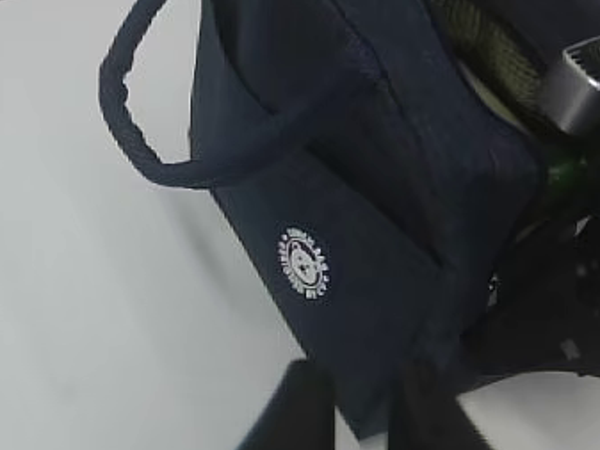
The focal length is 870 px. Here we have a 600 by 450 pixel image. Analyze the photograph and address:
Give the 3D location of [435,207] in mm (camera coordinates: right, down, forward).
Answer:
(48, -6, 305)

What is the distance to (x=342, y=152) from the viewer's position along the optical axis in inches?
13.17

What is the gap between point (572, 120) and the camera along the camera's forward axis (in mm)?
301

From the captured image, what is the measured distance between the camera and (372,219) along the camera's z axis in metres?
0.338

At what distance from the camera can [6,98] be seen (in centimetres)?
57.2

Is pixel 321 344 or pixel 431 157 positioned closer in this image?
pixel 431 157

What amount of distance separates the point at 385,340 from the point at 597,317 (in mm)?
90

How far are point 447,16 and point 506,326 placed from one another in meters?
0.139

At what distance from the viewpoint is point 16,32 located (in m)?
0.606

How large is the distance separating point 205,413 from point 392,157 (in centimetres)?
19.4

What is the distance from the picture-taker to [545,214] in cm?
32.0

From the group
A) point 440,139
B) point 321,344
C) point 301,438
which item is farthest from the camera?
point 321,344

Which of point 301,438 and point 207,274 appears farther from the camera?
point 207,274

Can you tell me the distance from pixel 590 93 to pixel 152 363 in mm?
268

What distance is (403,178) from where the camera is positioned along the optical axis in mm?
312

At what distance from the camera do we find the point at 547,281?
32.8cm

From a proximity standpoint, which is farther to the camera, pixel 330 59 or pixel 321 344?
pixel 321 344

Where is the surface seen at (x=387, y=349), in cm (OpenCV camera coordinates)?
(3.7, 5.2, 36.8)

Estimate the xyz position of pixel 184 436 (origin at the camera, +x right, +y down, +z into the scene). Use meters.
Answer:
(-0.056, 0.103, 0.437)

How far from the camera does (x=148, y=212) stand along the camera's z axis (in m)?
0.514

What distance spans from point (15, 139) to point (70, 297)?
0.125 metres

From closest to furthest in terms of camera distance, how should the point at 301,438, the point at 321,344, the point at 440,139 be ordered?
the point at 301,438 < the point at 440,139 < the point at 321,344

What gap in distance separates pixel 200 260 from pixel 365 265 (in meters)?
0.160
